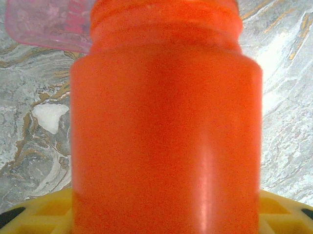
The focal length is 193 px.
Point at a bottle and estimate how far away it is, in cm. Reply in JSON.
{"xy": [166, 127], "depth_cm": 4.5}
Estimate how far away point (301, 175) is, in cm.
14.1
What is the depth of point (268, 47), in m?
0.104
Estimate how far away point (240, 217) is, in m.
0.049
